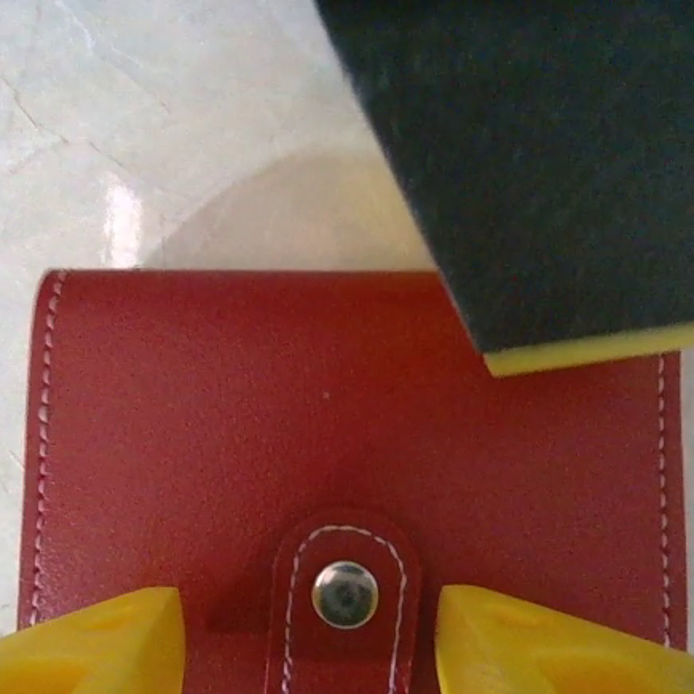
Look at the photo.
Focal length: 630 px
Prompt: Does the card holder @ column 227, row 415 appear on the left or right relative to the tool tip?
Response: Left.

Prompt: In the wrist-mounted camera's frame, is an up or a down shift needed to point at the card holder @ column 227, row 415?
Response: Needs to go up.

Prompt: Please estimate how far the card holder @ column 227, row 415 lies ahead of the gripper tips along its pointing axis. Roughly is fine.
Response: Estimated 2cm.

